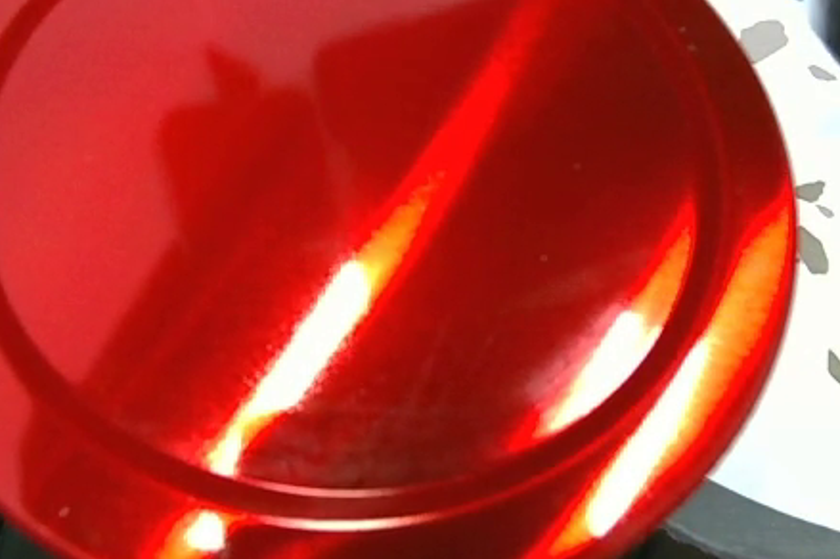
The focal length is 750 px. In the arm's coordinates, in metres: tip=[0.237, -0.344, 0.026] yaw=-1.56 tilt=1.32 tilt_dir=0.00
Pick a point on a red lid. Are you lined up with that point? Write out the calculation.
Red lid: at (335, 196)
Spot straight below the gripper: (342, 382)
Gap right in the picture ≈ -0.002 m
Gap up in the picture ≈ -0.019 m (as if seen from straight overhead; perspective puts the point's pixel above the landing spot)
Picture right, in the arm's axes = (cos(yaw), sin(yaw)) = (cos(-1.56), sin(-1.56)) = (0.011, -1.000)
Picture up, in the arm's axes = (-sin(yaw), cos(yaw)) = (1.000, 0.011)
Move = gap right * picture right + gap up * picture up = -0.002 * (0.011, -1.000) + (-0.019) * (1.000, 0.011) = (-0.019, 0.002) m
New position = tip + move = (0.237, -0.344) + (-0.019, 0.002) = (0.218, -0.342) m
Distance to move = sqrt((-0.019)^2 + 0.002^2) = 0.019 m
Lined up (within 0.02 m)? 0.019 < 0.02, so yes
